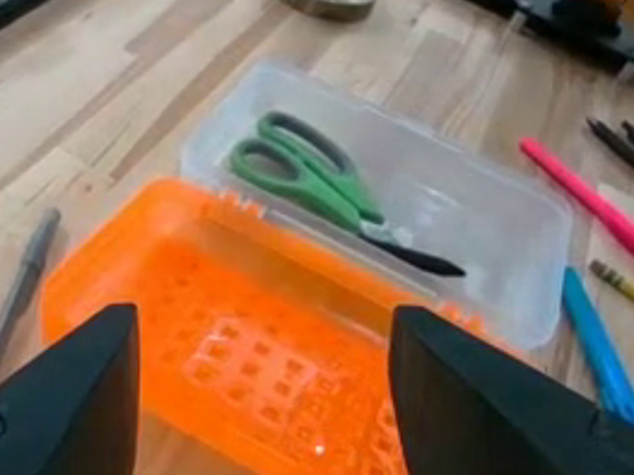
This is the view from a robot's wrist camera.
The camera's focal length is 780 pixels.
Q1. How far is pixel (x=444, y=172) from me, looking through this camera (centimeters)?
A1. Roughly 51.7 centimeters.

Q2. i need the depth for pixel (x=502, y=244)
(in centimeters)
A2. Roughly 50.7 centimeters.

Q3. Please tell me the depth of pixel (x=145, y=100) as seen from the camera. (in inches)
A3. Roughly 19.8 inches.

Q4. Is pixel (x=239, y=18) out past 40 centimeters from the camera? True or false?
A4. True.

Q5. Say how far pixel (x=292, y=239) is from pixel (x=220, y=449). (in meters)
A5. Roughly 0.121 meters.

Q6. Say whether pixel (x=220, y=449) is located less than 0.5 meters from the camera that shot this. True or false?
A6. True.

